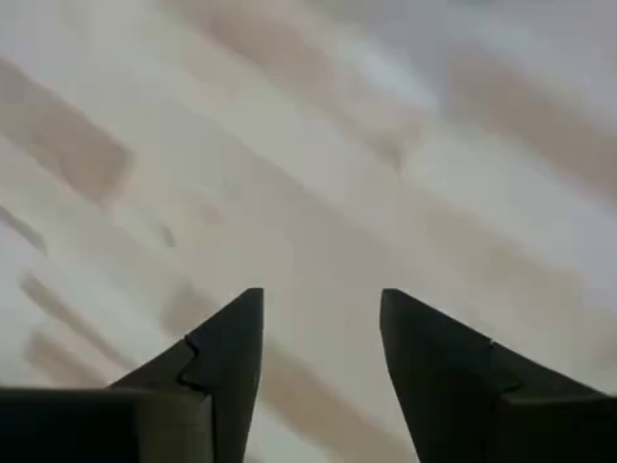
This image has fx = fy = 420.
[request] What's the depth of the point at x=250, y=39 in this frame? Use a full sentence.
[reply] Measured from the camera, the point at x=250, y=39 is 25.9 cm away.
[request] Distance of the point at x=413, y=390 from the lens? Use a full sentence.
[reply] Seen from the camera, the point at x=413, y=390 lies at a depth of 8.6 cm.
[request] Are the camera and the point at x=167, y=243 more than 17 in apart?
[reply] nope
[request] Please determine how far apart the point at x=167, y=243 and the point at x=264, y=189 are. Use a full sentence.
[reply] The vector from the point at x=167, y=243 to the point at x=264, y=189 has a length of 7.6 cm.
